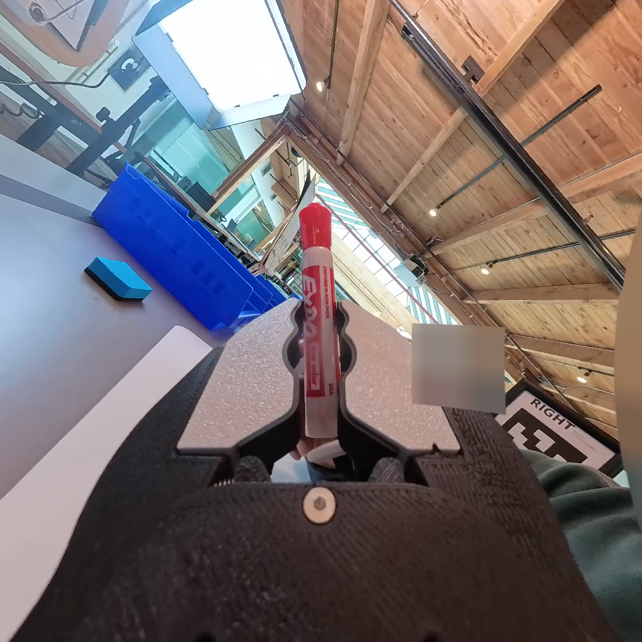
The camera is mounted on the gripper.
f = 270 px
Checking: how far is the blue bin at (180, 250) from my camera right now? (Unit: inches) around 17.0 in
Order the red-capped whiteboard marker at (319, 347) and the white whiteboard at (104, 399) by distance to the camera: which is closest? the red-capped whiteboard marker
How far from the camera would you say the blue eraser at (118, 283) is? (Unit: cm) around 29.7 cm
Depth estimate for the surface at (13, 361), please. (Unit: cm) around 16.1 cm
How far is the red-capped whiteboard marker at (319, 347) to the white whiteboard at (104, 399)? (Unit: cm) around 16.6 cm
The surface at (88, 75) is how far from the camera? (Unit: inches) around 152.9 in
